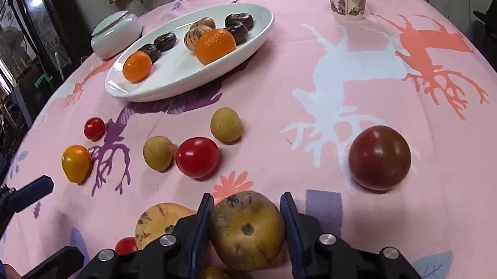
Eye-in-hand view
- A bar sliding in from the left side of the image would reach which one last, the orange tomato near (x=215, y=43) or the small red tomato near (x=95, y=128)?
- The orange tomato
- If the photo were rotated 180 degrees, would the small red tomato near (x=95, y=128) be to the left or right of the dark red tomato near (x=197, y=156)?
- Right
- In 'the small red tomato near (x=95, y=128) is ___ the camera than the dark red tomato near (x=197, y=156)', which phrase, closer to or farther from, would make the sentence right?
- Farther from
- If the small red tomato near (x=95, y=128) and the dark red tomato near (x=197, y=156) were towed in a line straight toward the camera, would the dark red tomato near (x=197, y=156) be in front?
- Yes
